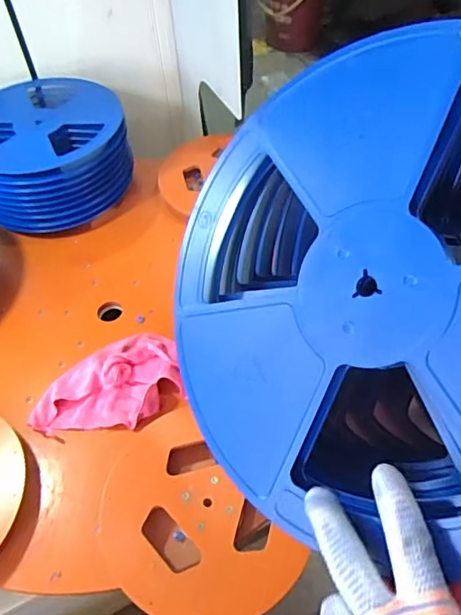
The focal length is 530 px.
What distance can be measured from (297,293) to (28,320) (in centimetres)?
69.1

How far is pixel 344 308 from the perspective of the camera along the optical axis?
33.5 cm

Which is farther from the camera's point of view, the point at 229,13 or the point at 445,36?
the point at 229,13

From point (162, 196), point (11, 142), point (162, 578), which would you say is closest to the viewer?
point (162, 578)

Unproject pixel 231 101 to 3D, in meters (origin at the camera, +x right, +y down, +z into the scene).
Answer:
(0.003, -0.429, 1.080)

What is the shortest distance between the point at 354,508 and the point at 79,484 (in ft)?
1.737

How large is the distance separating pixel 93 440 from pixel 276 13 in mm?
2303

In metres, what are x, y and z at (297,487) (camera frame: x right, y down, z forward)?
(0.043, 0.116, 0.345)

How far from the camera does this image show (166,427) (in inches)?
29.91

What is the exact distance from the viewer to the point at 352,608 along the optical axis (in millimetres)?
276

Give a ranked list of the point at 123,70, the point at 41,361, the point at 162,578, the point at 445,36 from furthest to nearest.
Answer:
the point at 123,70 → the point at 41,361 → the point at 162,578 → the point at 445,36

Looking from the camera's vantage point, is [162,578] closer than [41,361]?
Yes

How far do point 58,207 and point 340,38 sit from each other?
83.13 inches

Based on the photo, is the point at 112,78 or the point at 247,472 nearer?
the point at 247,472

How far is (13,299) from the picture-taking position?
3.115 feet

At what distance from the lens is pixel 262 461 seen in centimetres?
36.2

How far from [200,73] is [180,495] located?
3.015ft

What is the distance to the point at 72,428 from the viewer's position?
802mm

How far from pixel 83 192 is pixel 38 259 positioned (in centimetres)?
15.7

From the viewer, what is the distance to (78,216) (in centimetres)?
104.0

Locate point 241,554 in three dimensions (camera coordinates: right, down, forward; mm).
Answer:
(13, 302, 659)

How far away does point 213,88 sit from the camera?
1146mm

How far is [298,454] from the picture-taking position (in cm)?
35.0
